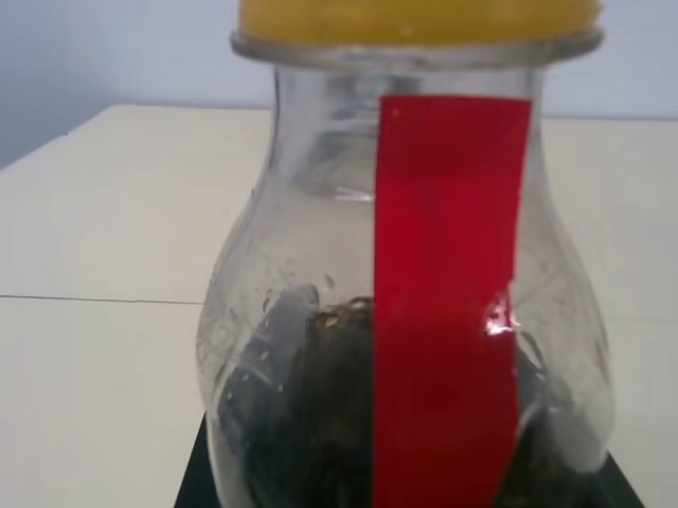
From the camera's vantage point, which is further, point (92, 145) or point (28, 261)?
point (92, 145)

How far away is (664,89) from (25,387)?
74.2 centimetres

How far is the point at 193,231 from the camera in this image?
30.2 cm

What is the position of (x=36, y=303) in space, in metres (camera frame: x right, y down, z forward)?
(-0.175, 0.028, 0.234)

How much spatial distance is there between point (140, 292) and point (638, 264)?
0.324 meters

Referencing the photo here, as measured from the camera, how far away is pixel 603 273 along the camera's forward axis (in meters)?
0.268

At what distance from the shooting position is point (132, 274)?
0.257 meters

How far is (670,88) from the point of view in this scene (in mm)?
546

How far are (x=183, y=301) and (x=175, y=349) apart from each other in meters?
0.037

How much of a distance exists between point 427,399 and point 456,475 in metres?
0.033

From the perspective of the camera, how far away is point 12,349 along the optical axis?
206mm

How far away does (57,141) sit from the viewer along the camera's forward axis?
45.3 centimetres

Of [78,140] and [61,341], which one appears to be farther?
[78,140]

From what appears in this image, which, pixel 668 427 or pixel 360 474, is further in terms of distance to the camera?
pixel 668 427

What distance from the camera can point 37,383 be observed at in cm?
18.9

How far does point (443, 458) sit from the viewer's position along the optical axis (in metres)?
0.061

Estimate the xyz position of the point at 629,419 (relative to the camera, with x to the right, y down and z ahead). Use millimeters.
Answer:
(130, 74, 181)

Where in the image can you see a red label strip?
(449, 295)

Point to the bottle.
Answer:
[409, 307]
